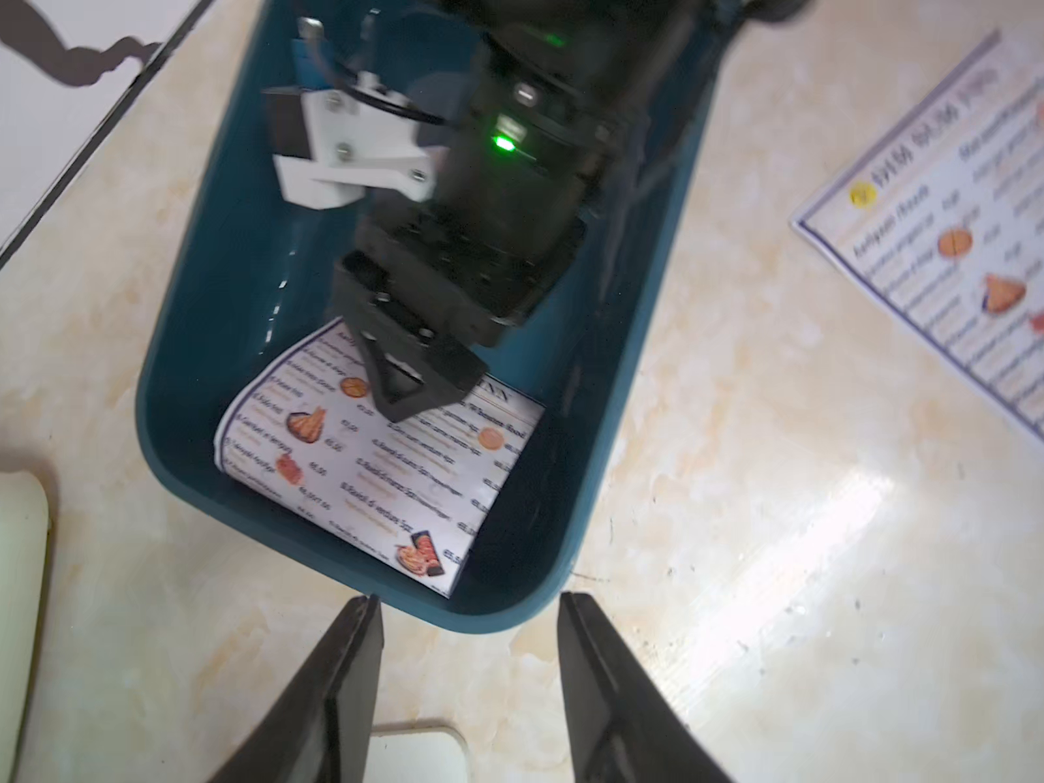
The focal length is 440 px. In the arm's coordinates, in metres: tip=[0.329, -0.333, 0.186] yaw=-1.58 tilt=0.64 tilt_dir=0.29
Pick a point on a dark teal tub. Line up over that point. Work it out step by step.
Dark teal tub: pixel (186, 406)
Where the gripper would land: (526, 511)
Offset right in the image ≈ -0.189 m
Offset up in the image ≈ 0.059 m
Image right, in the arm's axes = (cos(yaw), sin(yaw)) = (cos(-1.58), sin(-1.58)) = (-0.009, -1.000)
Image up, in the arm's axes = (-sin(yaw), cos(yaw)) = (1.000, -0.009)
Move = offset right × image right + offset up × image up = -0.189 × (-0.009, -1.000) + 0.059 × (1.000, -0.009) = (0.061, 0.188) m
Goal = tip + move = (0.329, -0.333) + (0.061, 0.188) = (0.390, -0.145) m
Distance to move = √(0.061² + 0.188²) = 0.198 m
Already lined up (within 0.02 m)? 0.198 ≥ 0.02, so no
